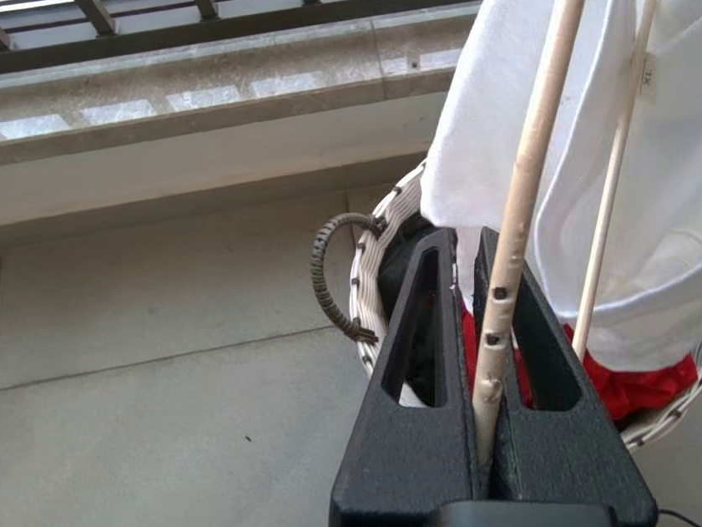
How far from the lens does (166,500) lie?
2.792ft

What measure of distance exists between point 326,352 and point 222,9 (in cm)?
52.4

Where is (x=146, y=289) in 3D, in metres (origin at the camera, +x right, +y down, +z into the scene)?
(-0.351, 0.046, 0.989)

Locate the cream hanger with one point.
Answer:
[523, 179]

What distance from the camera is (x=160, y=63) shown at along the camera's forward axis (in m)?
0.78

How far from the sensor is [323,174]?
0.95 metres

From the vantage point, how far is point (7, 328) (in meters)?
1.00

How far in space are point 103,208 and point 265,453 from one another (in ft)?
1.61

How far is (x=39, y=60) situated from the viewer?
76.8 cm

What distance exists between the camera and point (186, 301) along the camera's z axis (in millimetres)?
970

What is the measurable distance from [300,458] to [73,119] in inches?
22.75

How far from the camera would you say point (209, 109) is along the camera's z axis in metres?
0.76

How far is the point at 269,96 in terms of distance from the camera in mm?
748

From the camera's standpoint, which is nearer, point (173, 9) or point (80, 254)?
point (173, 9)

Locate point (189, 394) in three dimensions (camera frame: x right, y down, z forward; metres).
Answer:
(-0.256, 0.212, 0.908)

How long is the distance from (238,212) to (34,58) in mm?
375
